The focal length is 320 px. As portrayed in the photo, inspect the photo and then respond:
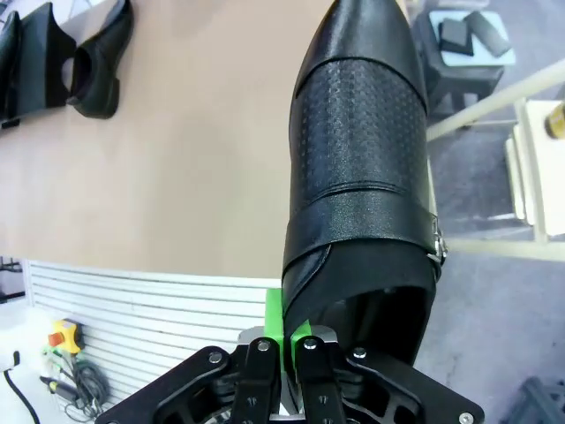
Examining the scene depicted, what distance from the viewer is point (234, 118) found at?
465mm

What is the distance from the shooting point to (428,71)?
0.86 m

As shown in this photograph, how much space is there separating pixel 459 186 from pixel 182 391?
1371 mm

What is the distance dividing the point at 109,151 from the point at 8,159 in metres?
0.43

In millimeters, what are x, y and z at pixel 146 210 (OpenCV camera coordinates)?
(-230, -13, 510)

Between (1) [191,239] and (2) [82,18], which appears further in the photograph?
(2) [82,18]

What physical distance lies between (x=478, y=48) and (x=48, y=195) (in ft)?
3.96

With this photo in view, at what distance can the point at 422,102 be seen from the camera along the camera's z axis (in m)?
0.14

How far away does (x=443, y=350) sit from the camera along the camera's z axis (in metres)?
1.21

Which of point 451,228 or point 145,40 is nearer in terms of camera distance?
point 145,40

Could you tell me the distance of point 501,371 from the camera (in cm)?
113.3

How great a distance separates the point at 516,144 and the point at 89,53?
109.8 centimetres

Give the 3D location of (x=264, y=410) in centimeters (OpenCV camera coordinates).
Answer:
(-0.5, 5.2, 7.7)

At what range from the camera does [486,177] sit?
1.17 metres

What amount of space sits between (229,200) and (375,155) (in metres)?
0.37

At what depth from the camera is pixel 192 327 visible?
652 mm

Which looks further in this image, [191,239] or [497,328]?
[497,328]

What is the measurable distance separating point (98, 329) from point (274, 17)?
83.5 cm

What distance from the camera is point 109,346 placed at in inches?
28.45

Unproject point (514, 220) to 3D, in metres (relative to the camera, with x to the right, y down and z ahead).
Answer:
(1.005, 0.008, 1.139)

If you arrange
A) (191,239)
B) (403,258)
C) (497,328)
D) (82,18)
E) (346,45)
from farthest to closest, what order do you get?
(497,328) → (82,18) → (191,239) → (346,45) → (403,258)

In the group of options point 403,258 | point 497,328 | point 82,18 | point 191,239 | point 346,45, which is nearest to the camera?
point 403,258

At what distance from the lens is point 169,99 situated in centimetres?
49.1
